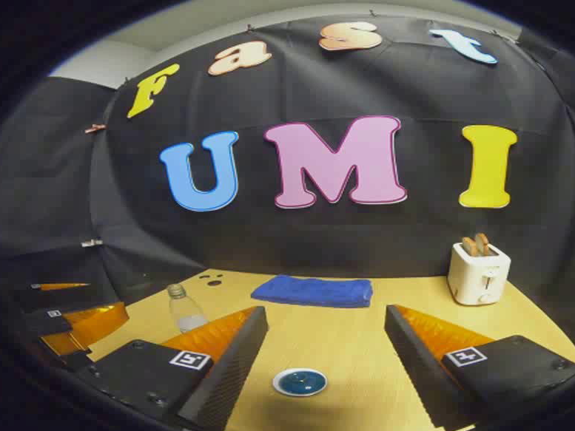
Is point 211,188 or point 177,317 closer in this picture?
point 177,317

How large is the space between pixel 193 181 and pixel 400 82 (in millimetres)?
759

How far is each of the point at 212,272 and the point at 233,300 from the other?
27.9 centimetres

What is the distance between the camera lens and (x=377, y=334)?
419mm

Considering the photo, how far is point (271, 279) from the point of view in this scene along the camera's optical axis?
2.486 ft

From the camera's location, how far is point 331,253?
28.08 inches

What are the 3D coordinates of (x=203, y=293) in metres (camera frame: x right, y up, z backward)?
(-0.297, -0.296, -0.740)

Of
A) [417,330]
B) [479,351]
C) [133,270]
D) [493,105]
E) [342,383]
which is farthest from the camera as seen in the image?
[133,270]

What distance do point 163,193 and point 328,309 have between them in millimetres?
773

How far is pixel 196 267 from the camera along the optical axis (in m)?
0.92

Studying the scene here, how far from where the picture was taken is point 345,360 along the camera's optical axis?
35.6 cm

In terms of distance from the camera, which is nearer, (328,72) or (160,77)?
(328,72)

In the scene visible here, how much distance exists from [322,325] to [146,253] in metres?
0.86

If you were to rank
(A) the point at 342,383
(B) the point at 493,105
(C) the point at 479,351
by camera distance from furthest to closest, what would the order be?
(B) the point at 493,105 > (A) the point at 342,383 > (C) the point at 479,351

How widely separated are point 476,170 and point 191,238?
1.01m

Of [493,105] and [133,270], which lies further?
[133,270]

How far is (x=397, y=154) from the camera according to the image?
22.37 inches

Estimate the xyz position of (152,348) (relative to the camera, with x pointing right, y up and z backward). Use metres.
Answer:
(-0.062, -0.063, -0.074)

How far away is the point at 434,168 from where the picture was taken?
0.54m

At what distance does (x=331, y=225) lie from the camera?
686 mm

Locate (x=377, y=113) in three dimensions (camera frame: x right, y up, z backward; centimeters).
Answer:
(23.5, 32.2, -55.6)

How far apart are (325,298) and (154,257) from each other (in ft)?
2.63

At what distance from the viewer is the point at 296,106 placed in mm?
626
